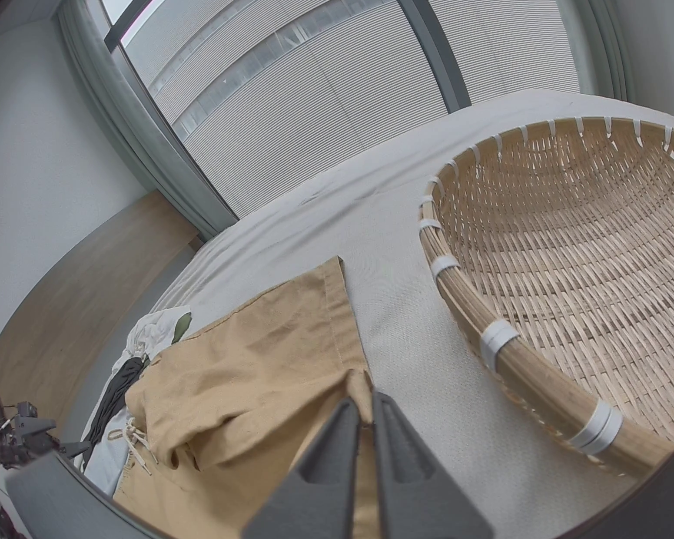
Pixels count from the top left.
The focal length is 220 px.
The distance between the lens and the surface at [273, 211] is 32.6 inches.
Of the two, the surface at [260, 394] and the surface at [352, 108], the one nearest the camera is the surface at [260, 394].
By my estimate, the surface at [210, 255] is 36.0 inches from the camera.
The straight-line distance between the surface at [273, 211] and the surface at [302, 211] is 11.6 inches.
The surface at [165, 233] sits 44.0 inches from the camera.
The surface at [305, 111] appears at a camera distance of 38.7 inches.
The estimated depth of the surface at [302, 211] from the camera is 22.9 inches.
